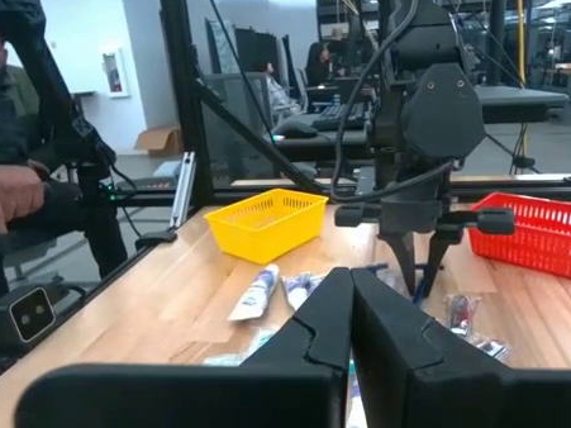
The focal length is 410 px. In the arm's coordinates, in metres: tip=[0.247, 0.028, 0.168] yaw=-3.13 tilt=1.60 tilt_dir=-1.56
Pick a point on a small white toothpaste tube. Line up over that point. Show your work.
Small white toothpaste tube: pixel (251, 307)
Where the gripper would land: below the image
Offset right in the image: about -0.089 m
Offset up in the image: about 0.272 m
Image right, in the arm's axes = (cos(yaw), sin(yaw)) = (cos(-3.13), sin(-3.13)) = (-1.000, -0.012)
Image up, in the arm's axes = (-sin(yaw), cos(yaw)) = (0.012, -1.000)
Move = offset right * image right + offset up * image up = -0.089 * (-1.000, -0.012) + 0.272 * (0.012, -1.000) = (0.092, -0.271) m
Goal = tip + move = (0.247, 0.028) + (0.092, -0.271) = (0.339, -0.243) m
Length of the move = sqrt(0.092^2 + (-0.271)^2) = 0.286 m
Lined up before moving (within 0.02 m)? 0.286 >= 0.02, so no
